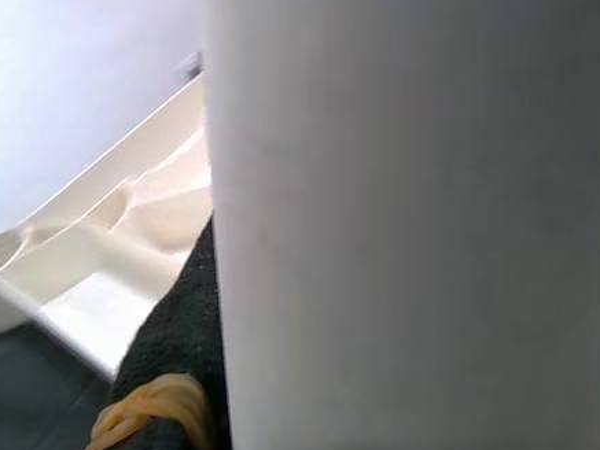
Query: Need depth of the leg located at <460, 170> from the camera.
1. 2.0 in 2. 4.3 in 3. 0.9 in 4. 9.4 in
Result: 1
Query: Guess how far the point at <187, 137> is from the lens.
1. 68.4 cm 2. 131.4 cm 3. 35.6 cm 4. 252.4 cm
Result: 3
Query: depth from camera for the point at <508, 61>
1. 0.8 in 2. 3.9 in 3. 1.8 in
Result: 3
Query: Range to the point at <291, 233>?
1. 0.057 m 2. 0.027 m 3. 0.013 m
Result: 1
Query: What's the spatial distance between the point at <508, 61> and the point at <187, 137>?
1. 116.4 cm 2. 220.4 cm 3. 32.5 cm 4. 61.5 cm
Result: 3
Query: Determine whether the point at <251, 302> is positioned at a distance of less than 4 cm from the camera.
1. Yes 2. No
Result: 2
